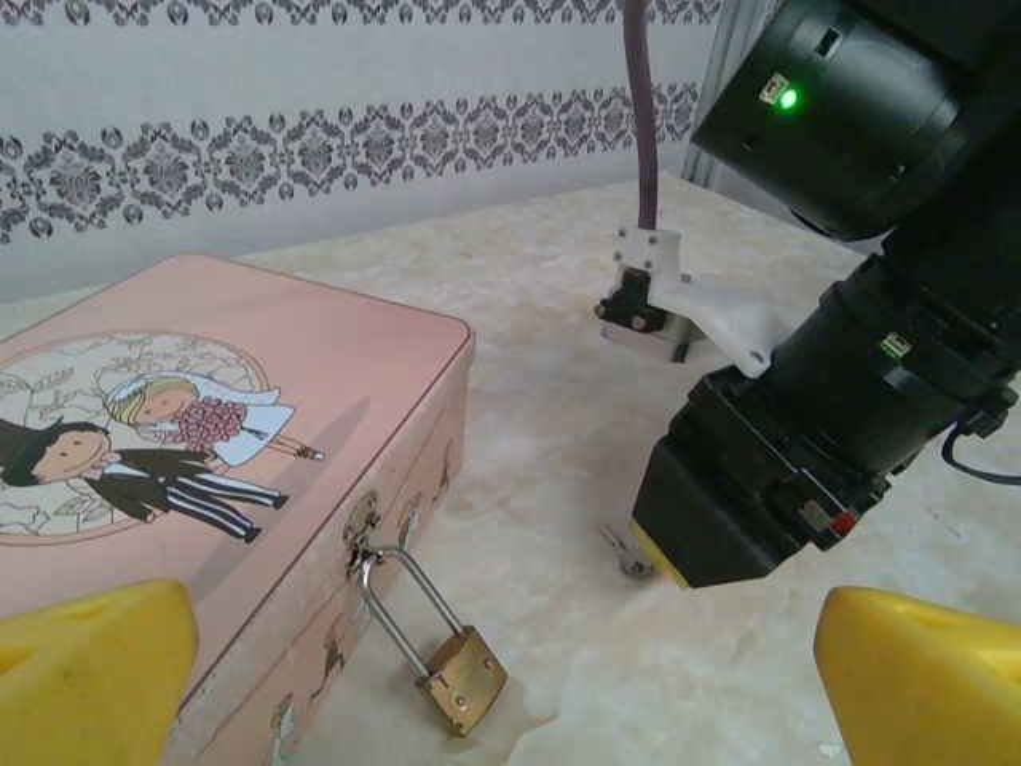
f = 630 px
how big is the padlock @ (463, 679) lengthwise
Answer:
74 mm.
What's the actual width across the padlock @ (463, 679)?
Answer:
25 mm.
Report the depth value at the padlock @ (463, 679).
Answer:
228 mm.
